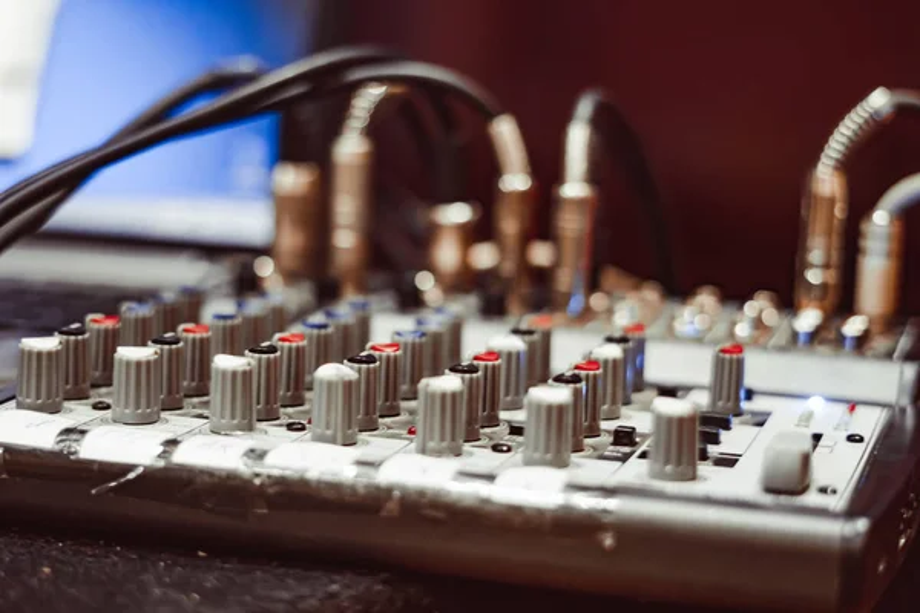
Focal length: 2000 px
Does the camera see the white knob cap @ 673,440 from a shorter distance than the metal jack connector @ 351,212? yes
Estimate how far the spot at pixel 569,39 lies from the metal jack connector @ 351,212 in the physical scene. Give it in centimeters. approx. 12.3 cm
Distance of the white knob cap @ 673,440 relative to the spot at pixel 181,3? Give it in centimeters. approx. 29.3 cm
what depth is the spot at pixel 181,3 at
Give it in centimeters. approx. 64.1 cm
